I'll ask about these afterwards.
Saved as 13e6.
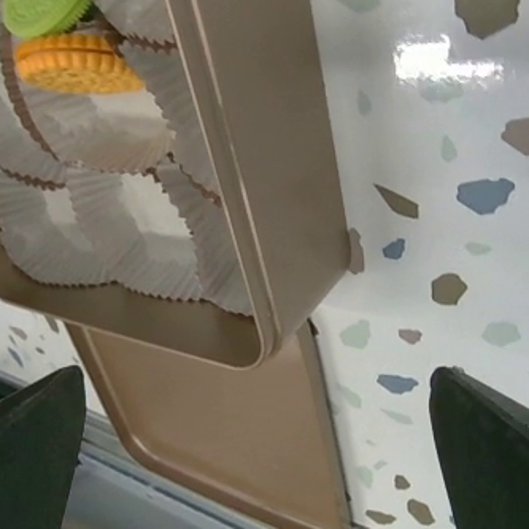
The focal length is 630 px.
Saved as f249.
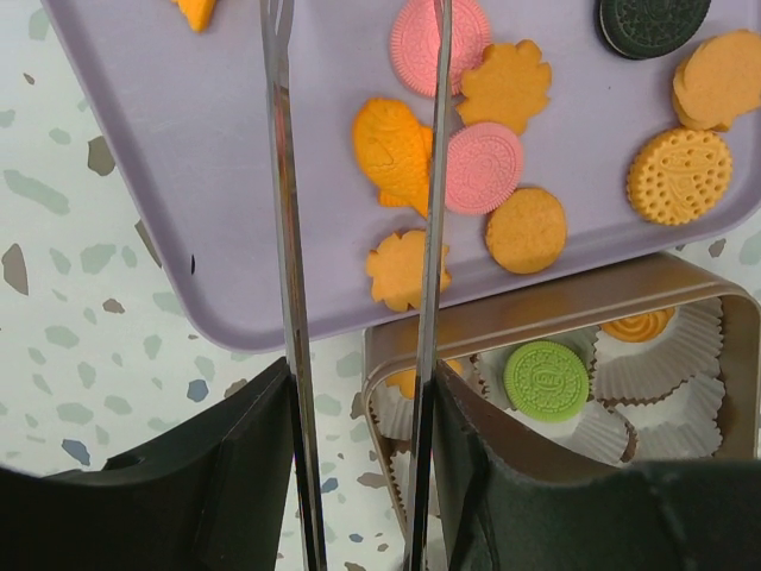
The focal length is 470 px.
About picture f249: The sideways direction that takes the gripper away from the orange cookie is left.
